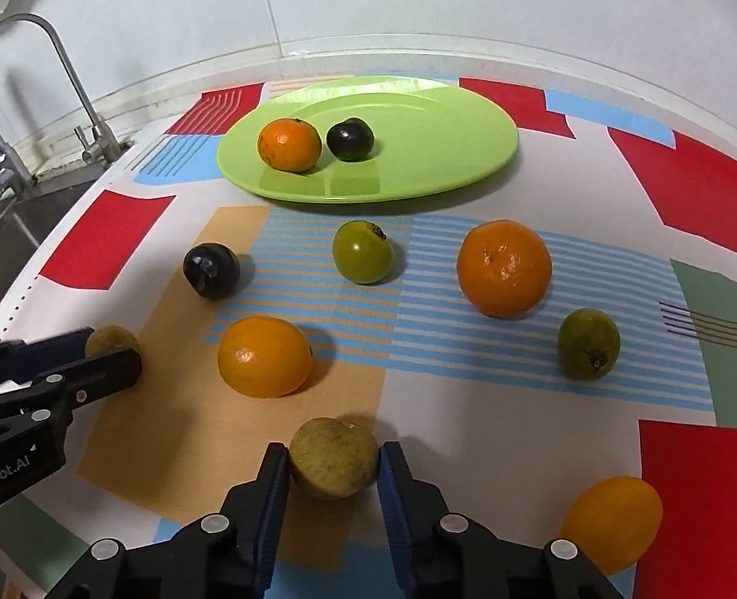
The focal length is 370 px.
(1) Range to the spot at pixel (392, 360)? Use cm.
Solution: 14.6 cm
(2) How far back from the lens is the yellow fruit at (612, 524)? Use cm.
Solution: 7.6 cm
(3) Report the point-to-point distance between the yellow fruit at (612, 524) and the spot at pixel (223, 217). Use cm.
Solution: 24.6 cm
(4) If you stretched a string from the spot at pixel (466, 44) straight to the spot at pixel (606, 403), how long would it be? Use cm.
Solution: 34.5 cm
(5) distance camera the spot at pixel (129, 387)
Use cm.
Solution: 13.9 cm
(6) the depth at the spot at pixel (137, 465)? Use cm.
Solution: 12.1 cm
